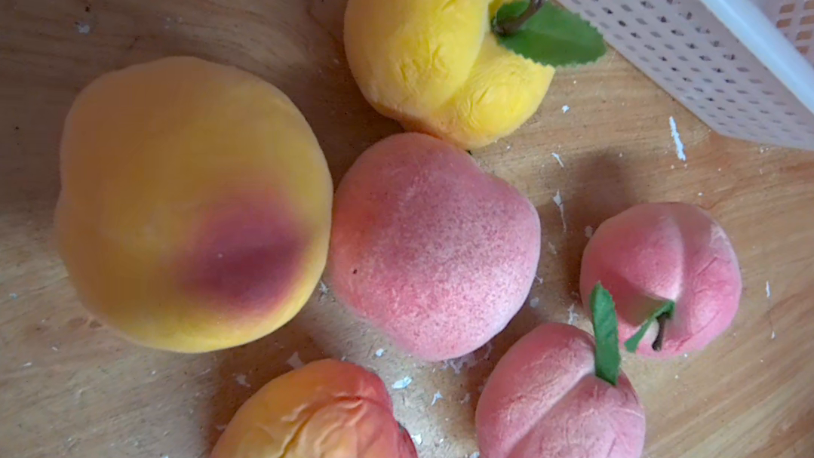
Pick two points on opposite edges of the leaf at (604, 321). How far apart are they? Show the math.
Actual size ≈ 4.2 cm
Edges: (602, 285), (608, 383)
Size in pixels = √((608 - 602)² + (383 - 285)²) = 98 px
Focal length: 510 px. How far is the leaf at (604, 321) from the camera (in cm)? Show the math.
Distance = focal length · actual size / size in pixels = 510 · 4.2 / 98 = 21.9 cm
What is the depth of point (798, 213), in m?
0.388
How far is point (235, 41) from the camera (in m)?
0.195
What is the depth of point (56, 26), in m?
0.168
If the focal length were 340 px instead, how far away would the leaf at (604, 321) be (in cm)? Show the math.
Distance = focal length · actual size / size in pixels = 340 · 4.2 / 98 = 14.6 cm
